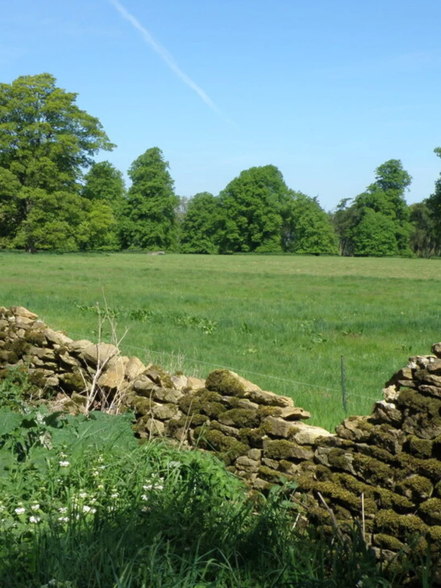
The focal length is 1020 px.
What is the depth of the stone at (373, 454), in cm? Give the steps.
Edges: (356, 445), (396, 460)
Actual size ≈ 18.7 cm
Size in the image = √((396 - 356)² + (460 - 445)²) = 43 px
Depth = focal length × actual size / size in the image = 1020 × 18.7 / 43 = 443.6 cm
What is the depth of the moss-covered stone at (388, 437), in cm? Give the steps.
Edges: (374, 428), (405, 440)
Actual size ≈ 14.5 cm
Size in the image = √((405 - 374)² + (440 - 428)²) = 33 px
Depth = focal length × actual size / size in the image = 1020 × 14.5 / 33 = 448.2 cm
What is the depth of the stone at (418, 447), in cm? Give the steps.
Edges: (405, 445), (432, 445)
Actual size ≈ 11.7 cm
Size in the image = 432 - 405 = 27 px
Depth = focal length × actual size / size in the image = 1020 × 11.7 / 27 = 442.0 cm
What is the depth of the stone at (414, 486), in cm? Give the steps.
Edges: (394, 488), (433, 488)
Actual size ≈ 18.5 cm
Size in the image = 433 - 394 = 39 px
Depth = focal length × actual size / size in the image = 1020 × 18.5 / 39 = 483.8 cm
